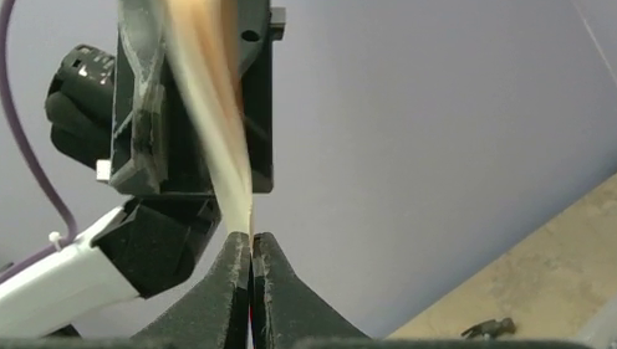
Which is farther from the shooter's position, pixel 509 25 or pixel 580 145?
pixel 580 145

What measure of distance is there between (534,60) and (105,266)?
68.5 centimetres

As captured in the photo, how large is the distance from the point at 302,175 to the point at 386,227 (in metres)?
0.156

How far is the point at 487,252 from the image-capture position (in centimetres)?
87.9

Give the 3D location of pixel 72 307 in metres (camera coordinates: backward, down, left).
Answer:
(-0.391, 0.101, 0.178)

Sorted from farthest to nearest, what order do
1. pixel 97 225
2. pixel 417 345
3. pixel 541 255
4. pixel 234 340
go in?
pixel 541 255 → pixel 97 225 → pixel 234 340 → pixel 417 345

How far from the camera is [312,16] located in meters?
0.746

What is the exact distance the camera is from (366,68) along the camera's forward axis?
2.545 ft

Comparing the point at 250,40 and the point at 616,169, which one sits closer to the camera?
the point at 250,40

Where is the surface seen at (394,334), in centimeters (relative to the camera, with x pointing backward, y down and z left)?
(-84.8, 24.9, -13.2)

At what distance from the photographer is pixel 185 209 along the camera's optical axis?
339mm

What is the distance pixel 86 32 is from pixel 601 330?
70.6cm

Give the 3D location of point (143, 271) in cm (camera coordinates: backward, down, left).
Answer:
(-35.6, 6.6, 11.2)

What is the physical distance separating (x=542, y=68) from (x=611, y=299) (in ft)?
1.183

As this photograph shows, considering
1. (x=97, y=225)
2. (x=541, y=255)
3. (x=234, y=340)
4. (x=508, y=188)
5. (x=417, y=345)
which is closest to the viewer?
(x=417, y=345)

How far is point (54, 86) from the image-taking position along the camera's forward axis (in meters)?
0.315

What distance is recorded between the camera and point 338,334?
0.257 ft

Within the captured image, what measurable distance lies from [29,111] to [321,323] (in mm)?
752

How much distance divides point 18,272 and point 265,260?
38.6cm

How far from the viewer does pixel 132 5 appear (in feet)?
0.730

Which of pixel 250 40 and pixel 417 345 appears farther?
pixel 250 40

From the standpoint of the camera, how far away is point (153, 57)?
20.4cm

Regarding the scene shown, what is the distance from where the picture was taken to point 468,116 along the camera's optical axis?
817 mm
